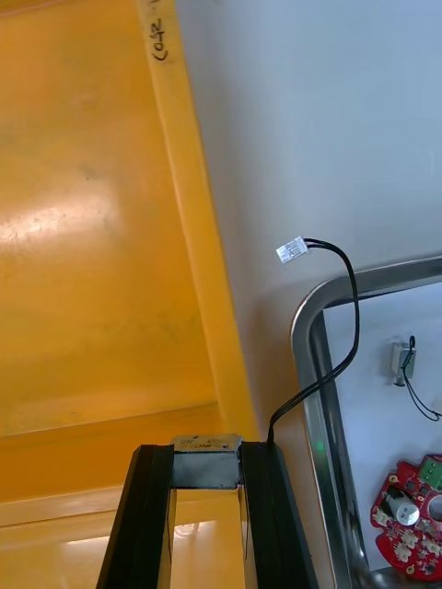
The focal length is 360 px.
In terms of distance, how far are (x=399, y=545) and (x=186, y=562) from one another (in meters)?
0.157

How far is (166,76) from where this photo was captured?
0.513 feet

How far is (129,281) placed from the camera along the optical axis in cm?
24.0

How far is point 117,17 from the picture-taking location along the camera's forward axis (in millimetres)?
214

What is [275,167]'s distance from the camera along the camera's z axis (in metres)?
0.227

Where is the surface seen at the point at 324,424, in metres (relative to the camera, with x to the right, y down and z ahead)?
(0.071, 0.087, 0.226)

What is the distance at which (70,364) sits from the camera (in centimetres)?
25.2

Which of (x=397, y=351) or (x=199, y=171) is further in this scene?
(x=397, y=351)

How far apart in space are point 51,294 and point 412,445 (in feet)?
0.894

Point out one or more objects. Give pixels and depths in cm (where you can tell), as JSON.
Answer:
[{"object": "black cable", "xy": [356, 317]}, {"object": "orange bin wall", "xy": [197, 276], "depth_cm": 17.2}]

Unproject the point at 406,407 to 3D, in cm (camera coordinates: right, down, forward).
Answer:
(13.5, 8.4, 24.9)

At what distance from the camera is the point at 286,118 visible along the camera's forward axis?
222mm

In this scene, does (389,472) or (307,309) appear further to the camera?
(389,472)

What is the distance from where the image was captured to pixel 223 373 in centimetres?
18.0

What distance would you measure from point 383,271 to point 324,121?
9.9 centimetres

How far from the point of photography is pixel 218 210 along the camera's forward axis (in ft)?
0.765

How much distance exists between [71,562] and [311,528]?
18.9 cm
